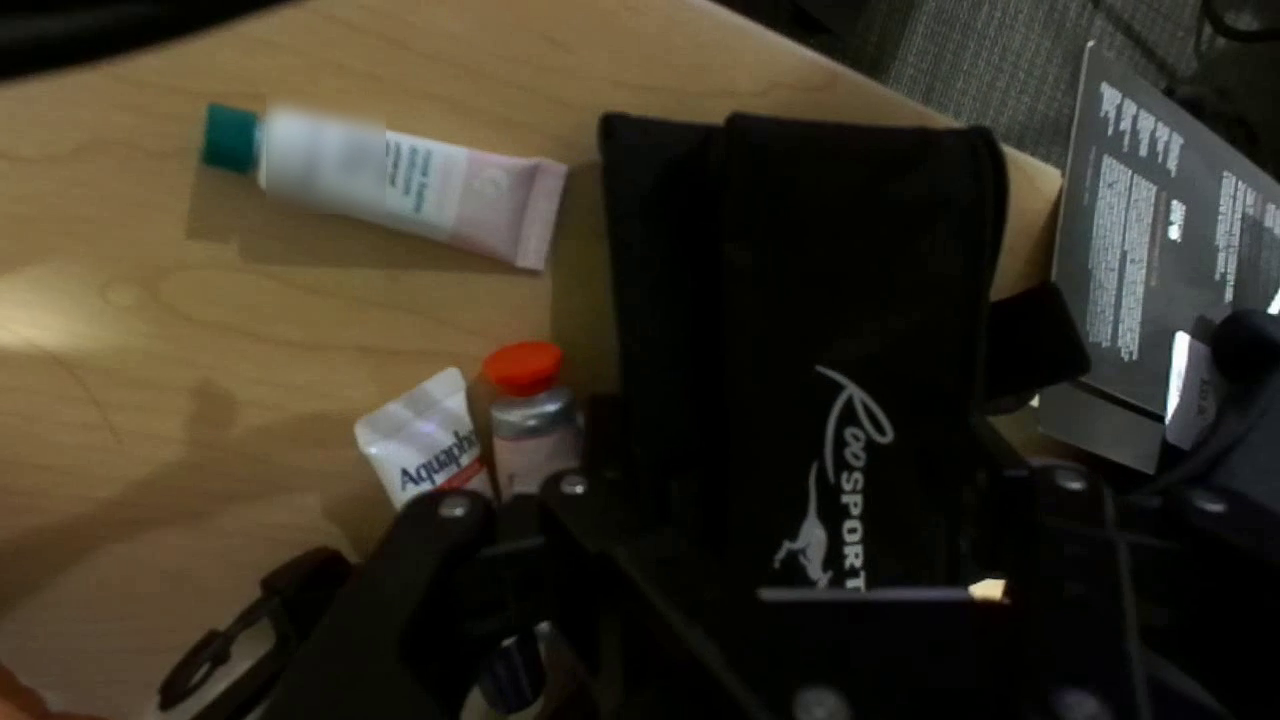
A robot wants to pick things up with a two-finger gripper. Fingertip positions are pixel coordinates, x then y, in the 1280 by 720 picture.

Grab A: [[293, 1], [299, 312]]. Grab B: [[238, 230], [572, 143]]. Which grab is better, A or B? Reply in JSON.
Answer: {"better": "A", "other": "slips"}

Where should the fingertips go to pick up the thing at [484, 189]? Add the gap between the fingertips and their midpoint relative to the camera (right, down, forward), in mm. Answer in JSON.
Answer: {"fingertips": [[366, 341], [469, 18]], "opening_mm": 70, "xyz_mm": [-47, -37, 153]}

